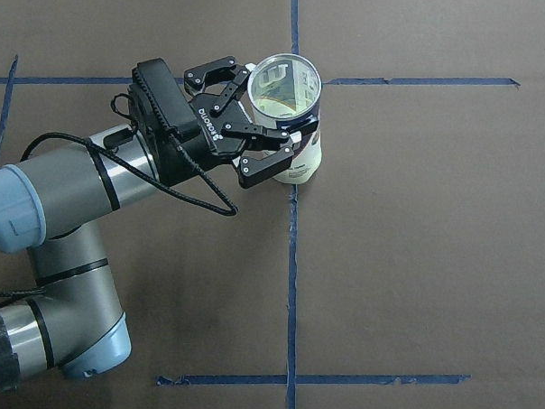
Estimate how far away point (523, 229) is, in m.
0.82
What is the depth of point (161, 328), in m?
0.78
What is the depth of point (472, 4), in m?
0.94
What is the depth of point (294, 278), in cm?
79.7
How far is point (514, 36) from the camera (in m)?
0.93
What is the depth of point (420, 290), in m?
0.79
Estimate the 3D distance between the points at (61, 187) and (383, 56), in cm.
50.9
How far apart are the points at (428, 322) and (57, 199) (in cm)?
46.6
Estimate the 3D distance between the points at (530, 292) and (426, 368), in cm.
16.5
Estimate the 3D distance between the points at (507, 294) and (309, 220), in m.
0.27
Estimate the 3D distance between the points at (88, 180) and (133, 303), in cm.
27.3
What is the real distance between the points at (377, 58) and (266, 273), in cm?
34.5
